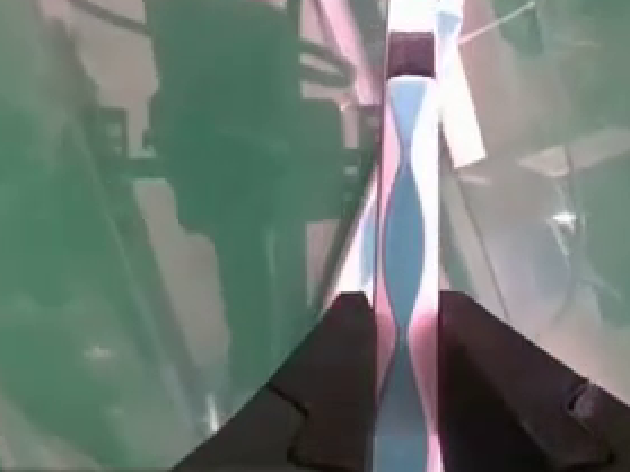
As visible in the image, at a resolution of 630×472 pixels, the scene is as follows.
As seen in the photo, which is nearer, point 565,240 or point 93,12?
point 93,12

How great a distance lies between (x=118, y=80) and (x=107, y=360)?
0.07 meters

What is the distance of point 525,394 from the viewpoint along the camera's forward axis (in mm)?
73

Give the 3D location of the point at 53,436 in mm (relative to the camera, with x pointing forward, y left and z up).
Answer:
(195, 69, -52)

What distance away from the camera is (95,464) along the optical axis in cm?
19.8

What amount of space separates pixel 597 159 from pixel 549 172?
0.01 meters

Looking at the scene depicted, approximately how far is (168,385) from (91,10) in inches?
3.78

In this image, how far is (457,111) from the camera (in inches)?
7.19

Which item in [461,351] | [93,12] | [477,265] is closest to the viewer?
[461,351]

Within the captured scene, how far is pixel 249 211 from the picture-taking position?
0.18m

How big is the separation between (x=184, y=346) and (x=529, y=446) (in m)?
0.14

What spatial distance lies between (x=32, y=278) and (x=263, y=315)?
0.192 feet

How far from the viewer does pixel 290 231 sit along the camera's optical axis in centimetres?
18.8

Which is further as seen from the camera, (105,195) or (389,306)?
(105,195)

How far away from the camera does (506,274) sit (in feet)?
0.64

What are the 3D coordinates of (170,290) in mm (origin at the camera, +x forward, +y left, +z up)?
(188, 37, -14)

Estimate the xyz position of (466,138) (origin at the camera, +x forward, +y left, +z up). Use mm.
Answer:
(185, -38, 25)

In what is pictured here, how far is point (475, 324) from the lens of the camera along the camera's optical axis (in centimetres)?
9.3

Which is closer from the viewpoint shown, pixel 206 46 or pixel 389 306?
pixel 389 306

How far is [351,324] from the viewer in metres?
0.09

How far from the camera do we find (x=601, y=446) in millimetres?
62

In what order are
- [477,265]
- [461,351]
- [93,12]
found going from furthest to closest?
[477,265] → [93,12] → [461,351]
